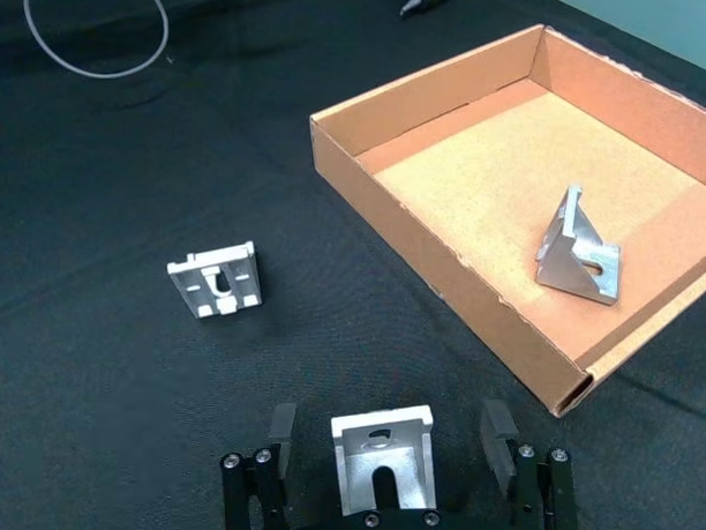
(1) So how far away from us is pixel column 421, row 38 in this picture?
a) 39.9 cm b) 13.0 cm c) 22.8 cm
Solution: a
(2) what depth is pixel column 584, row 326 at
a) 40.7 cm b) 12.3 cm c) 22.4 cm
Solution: c
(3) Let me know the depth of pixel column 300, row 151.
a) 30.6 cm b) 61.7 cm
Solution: a
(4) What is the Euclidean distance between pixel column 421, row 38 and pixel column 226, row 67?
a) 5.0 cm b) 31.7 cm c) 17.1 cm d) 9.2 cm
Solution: c
